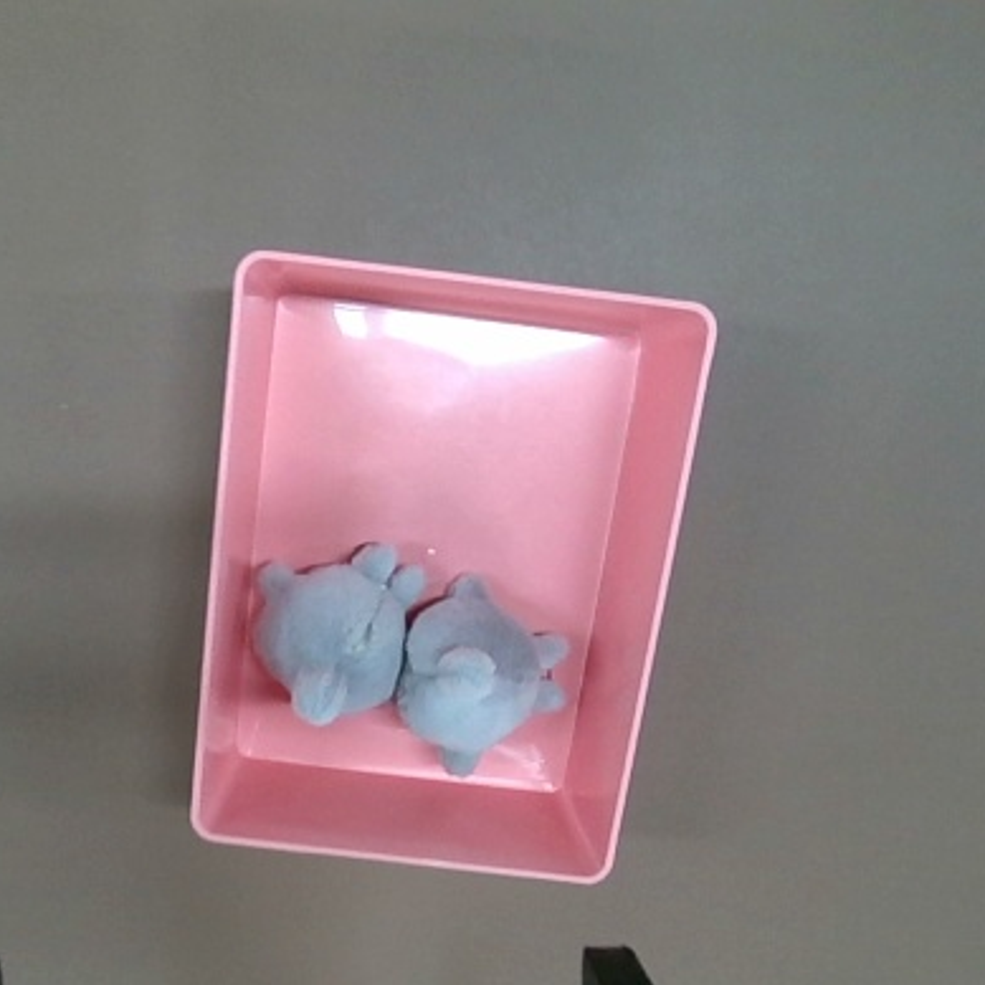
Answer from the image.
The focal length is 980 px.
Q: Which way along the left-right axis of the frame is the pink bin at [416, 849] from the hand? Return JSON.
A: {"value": "right"}
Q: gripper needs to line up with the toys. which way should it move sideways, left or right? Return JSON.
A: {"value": "right"}
